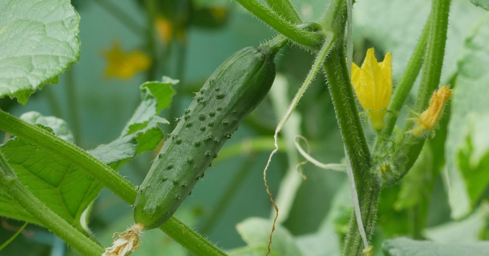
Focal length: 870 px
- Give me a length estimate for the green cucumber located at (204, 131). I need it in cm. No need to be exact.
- about 10cm
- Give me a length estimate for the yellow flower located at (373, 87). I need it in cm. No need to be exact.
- about 4cm
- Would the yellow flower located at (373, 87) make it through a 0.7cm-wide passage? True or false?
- false
